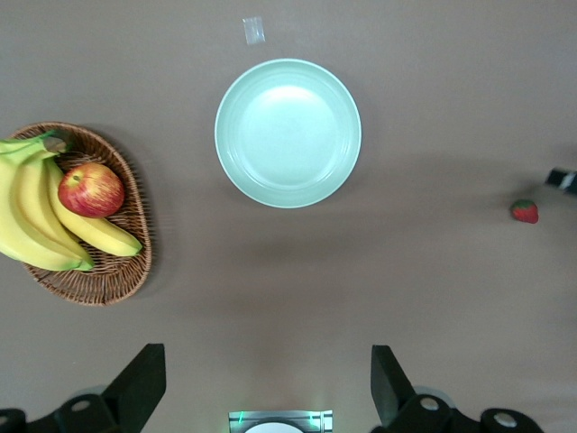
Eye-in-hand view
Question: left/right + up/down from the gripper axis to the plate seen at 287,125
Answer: right: 0.4 cm, then up: 16.5 cm

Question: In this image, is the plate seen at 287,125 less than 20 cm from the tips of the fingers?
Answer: no

